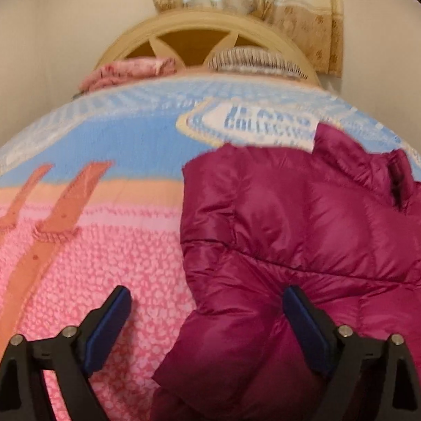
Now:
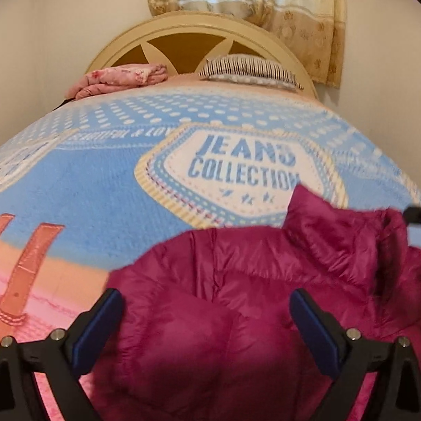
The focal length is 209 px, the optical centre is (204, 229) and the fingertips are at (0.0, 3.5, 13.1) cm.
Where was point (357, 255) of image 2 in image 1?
[374, 172]
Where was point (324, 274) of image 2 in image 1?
[352, 180]
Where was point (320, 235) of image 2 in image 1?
[343, 153]
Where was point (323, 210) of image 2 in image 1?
[343, 138]
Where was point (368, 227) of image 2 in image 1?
[379, 157]
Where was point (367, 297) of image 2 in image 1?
[388, 204]
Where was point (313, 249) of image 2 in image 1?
[339, 163]
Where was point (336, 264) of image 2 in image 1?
[359, 175]
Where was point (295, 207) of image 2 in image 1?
[320, 136]
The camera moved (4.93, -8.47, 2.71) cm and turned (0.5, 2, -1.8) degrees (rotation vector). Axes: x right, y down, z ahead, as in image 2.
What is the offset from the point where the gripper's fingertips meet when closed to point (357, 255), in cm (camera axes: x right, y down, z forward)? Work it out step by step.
Same point in image 1: (374, 172)
Lens distortion: too large to triangulate
Estimated depth ≈ 15.6 cm
Right of the camera ≈ 14.3 cm
Down from the camera ≈ 2.4 cm
From the fingertips = (right, down, depth) - fingertips = (14.3, 2.4, 15.6) - (0.0, 3.5, 13.1) = (14.3, -1.1, 2.5) cm
Would closing now pinch that exact spot? no
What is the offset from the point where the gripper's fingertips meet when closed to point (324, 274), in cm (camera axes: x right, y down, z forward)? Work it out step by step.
Same point in image 1: (352, 180)
Lens distortion: too large to triangulate
Estimated depth ≈ 15.5 cm
Right of the camera ≈ 10.3 cm
Down from the camera ≈ 3.8 cm
From the fingertips = (right, down, depth) - fingertips = (10.3, 3.8, 15.5) - (0.0, 3.5, 13.1) = (10.3, 0.3, 2.4) cm
Would closing now pinch that exact spot? no
